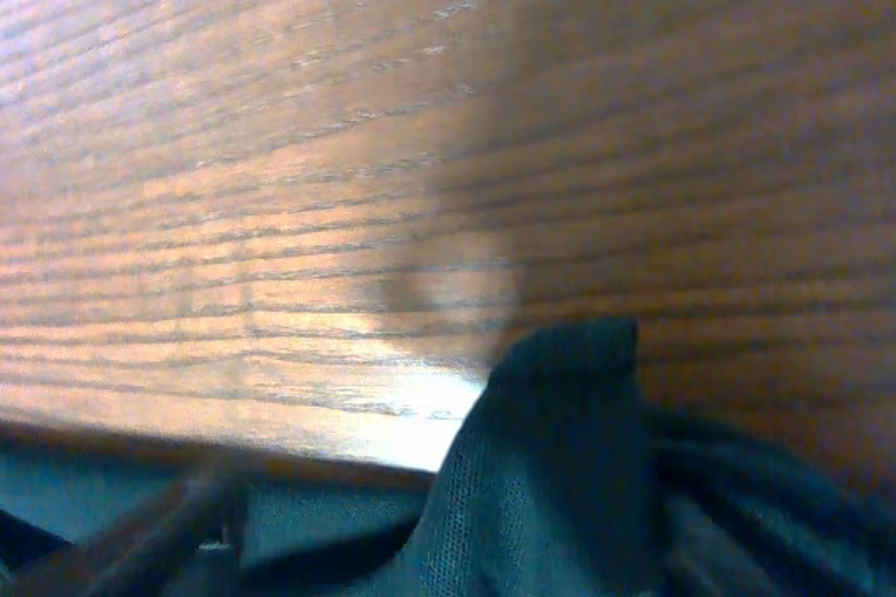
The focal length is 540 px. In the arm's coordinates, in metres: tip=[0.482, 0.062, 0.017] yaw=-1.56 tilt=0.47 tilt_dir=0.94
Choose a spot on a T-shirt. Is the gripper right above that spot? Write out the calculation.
T-shirt: pixel (563, 448)
Going straight down, the gripper lands at: (444, 488)
Gap right in the picture ≈ 0.020 m
Gap up in the picture ≈ 0.011 m
Picture right, in the arm's axes = (cos(yaw), sin(yaw)) = (cos(-1.56), sin(-1.56)) = (0.011, -1.000)
Picture up, in the arm's axes = (-sin(yaw), cos(yaw)) = (1.000, 0.011)
Move = gap right * picture right + gap up * picture up = 0.020 * (0.011, -1.000) + 0.011 * (1.000, 0.011) = (0.011, -0.020) m
New position = tip + move = (0.482, 0.062) + (0.011, -0.020) = (0.493, 0.042) m
Length of the move = sqrt(0.011^2 + (-0.020)^2) = 0.023 m
Lined up (within 0.02 m)? 0.023 >= 0.02, so no
